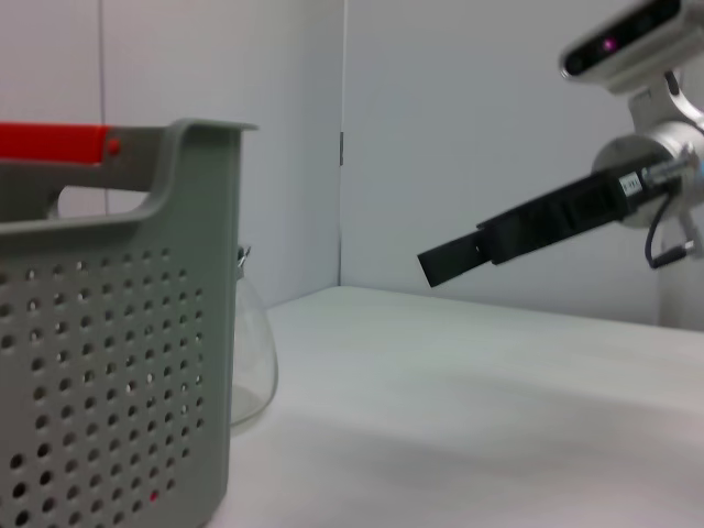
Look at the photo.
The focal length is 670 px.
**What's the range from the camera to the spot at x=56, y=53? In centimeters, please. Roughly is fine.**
Around 50 centimeters.

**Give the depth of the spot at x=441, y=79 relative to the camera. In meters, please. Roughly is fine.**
0.81 meters.

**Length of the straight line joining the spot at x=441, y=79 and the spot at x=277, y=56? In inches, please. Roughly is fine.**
Approximately 8 inches.

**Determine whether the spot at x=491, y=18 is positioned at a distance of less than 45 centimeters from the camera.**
No.

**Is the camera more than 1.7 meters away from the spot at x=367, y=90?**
No.

